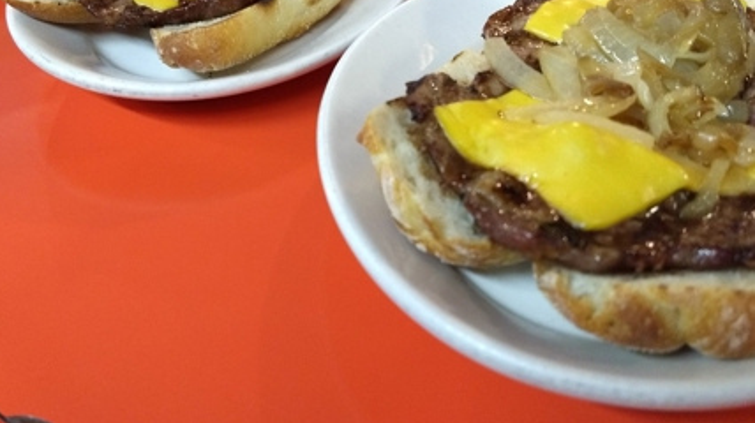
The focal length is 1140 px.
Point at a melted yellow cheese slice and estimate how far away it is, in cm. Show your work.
Position in the image: (563, 161)
Edges: (434, 111), (685, 187)
Apparent span = √((685 − 434)² + (187 − 111)²) = 262 px
True span ≈ 10.1 cm
Depth = focal length × true span ÷ apparent span = 1140 × 10.1 ÷ 262 = 43.9 cm
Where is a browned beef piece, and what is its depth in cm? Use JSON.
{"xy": [210, 4], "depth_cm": 56.8}
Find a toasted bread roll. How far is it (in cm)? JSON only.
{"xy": [224, 30], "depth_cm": 56.2}
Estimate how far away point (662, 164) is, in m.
0.440
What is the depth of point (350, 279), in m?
0.475
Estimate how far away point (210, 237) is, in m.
0.493
